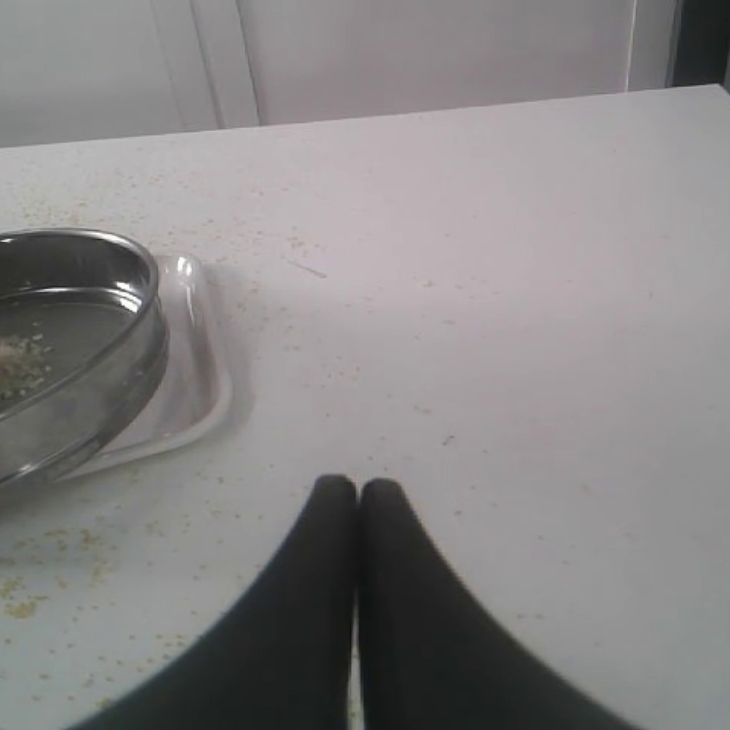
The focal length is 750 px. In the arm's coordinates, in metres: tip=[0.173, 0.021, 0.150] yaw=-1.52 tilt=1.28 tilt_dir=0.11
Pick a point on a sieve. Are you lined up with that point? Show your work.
Sieve: pixel (26, 441)
Where the gripper would land if lowered straight down: below the picture
Error right in the picture: about -0.159 m
Error up in the picture: about 0.152 m
Picture right, in the arm's axes = (cos(yaw), sin(yaw)) = (cos(-1.52), sin(-1.52)) = (0.051, -0.999)
Picture up, in the arm's axes = (-sin(yaw), cos(yaw)) = (0.999, 0.051)
Move = error right * picture right + error up * picture up = -0.159 * (0.051, -0.999) + 0.152 * (0.999, 0.051) = (0.144, 0.167) m
Target = tip + move = (0.173, 0.021) + (0.144, 0.167) = (0.317, 0.188) m
Distance to move = sqrt(0.144^2 + 0.167^2) = 0.221 m
Lined up (within 0.02 m)? 0.221 >= 0.02, so no
